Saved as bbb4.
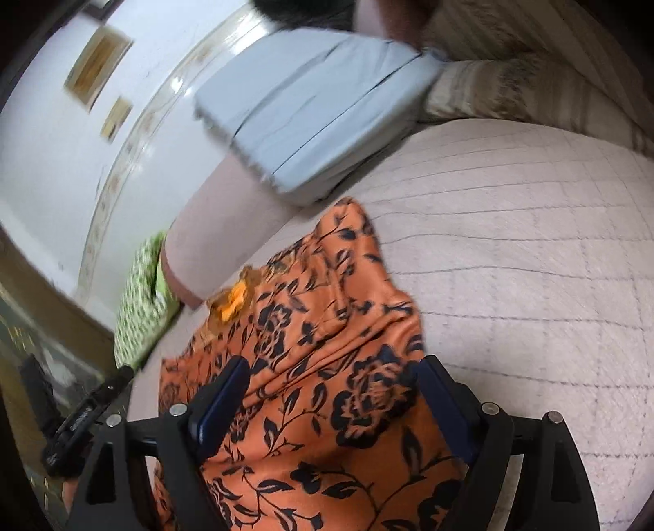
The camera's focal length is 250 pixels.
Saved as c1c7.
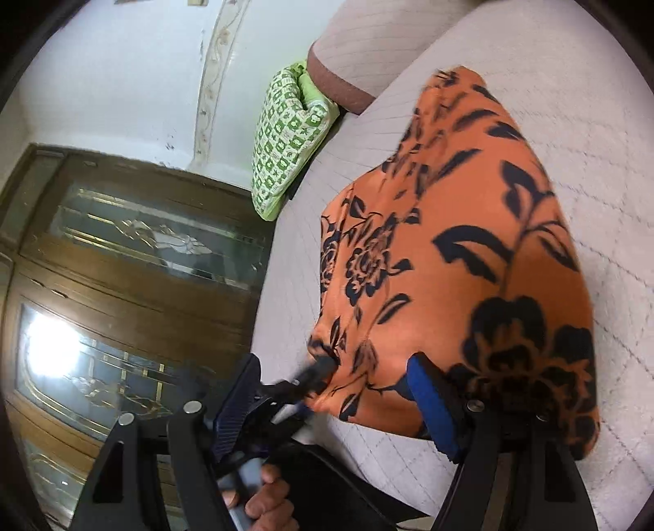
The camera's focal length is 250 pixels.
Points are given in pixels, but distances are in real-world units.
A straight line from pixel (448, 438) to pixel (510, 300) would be 5.7 cm long.
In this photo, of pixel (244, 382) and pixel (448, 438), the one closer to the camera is pixel (448, 438).
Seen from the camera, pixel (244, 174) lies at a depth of 116.5 cm.
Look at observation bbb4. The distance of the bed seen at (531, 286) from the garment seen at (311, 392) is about 17.6 cm.
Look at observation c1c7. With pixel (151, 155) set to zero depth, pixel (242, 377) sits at -96.2 cm.
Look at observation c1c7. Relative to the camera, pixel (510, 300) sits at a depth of 8.1 cm.
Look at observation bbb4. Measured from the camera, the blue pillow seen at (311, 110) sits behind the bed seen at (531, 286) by 22.3 cm.
